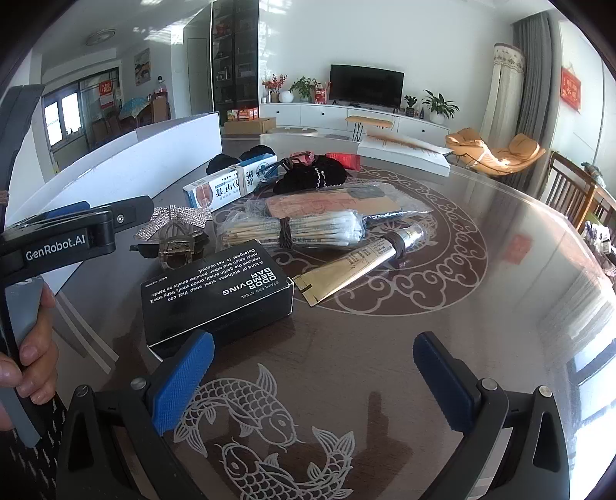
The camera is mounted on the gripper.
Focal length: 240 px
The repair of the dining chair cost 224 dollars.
Which one is more in the foreground, the point at column 359, row 97 or the table at column 385, row 346?
The table at column 385, row 346.
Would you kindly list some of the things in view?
Black box, gold tube, cotton swabs, television, plants, orange chair.
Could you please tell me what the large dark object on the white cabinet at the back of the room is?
It is a flat-screen television.
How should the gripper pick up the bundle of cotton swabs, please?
Gently, around the middle, without squeezing hard.
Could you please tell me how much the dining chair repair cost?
The dining chair repair cost 224 dollars.
